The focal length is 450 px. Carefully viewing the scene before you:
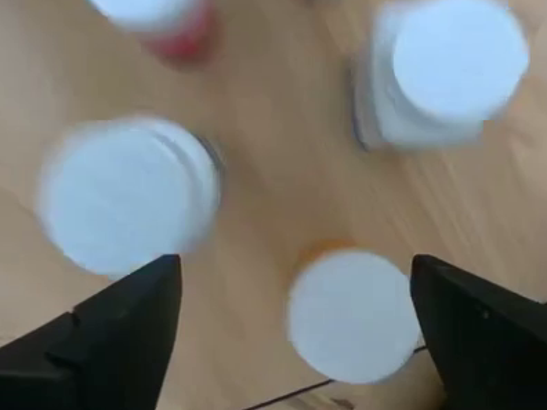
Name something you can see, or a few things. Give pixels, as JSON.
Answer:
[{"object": "white-capped bottle", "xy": [352, 316]}]

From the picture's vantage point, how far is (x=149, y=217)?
127 mm

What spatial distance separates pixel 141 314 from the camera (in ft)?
0.257

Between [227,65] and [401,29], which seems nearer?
[401,29]

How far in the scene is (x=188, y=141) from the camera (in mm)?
131

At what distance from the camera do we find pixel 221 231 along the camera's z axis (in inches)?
8.64

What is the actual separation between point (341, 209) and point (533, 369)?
0.151m

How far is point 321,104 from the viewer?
0.216 metres

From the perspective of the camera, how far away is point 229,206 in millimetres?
219

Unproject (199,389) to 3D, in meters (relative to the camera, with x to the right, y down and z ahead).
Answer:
(-0.044, 0.111, 0.268)

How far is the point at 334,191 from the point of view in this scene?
21.7cm

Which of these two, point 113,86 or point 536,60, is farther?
point 536,60

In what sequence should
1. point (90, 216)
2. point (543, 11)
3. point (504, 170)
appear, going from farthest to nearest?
point (543, 11)
point (504, 170)
point (90, 216)

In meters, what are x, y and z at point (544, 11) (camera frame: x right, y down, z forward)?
(0.153, -0.109, 0.252)

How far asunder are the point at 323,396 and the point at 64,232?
0.194 m

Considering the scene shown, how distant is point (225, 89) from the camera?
0.217 metres

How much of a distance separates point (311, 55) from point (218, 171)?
2.83 inches

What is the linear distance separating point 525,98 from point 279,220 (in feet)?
0.523
